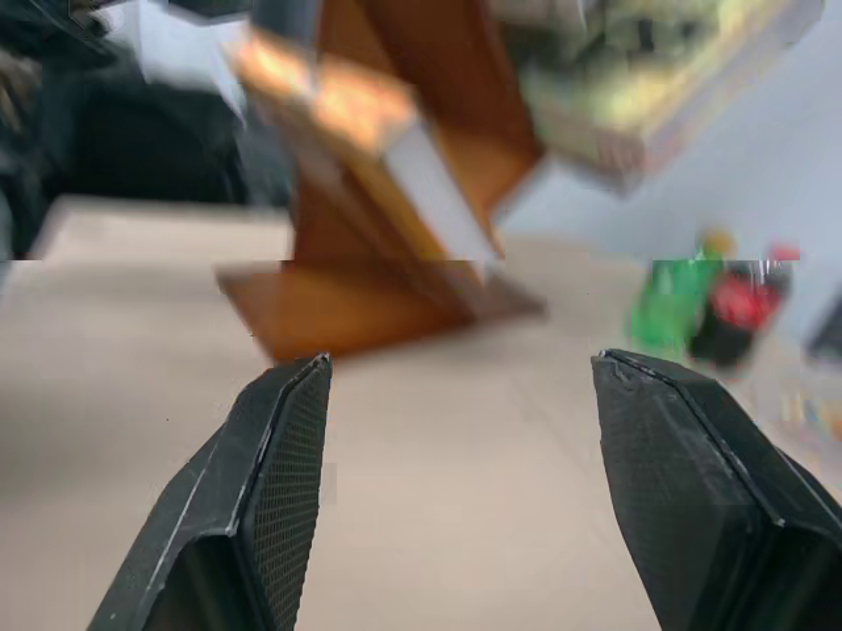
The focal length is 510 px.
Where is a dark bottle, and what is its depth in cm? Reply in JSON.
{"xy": [753, 288], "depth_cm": 45.2}
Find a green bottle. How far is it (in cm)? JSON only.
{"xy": [665, 316], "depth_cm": 48.8}
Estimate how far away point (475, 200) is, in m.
0.405
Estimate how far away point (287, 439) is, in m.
0.074
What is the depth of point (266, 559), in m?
0.064
